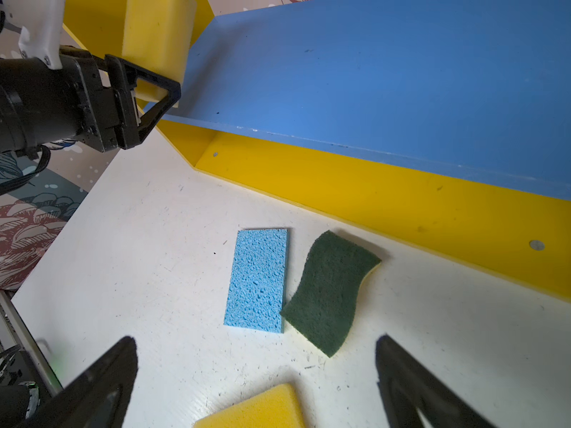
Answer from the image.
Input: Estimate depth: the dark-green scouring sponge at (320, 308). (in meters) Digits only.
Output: 0.257
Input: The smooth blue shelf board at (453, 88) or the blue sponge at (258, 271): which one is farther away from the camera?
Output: blue sponge
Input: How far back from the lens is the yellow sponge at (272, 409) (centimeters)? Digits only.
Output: 23.1
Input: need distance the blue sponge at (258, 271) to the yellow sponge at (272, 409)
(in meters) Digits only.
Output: 0.134
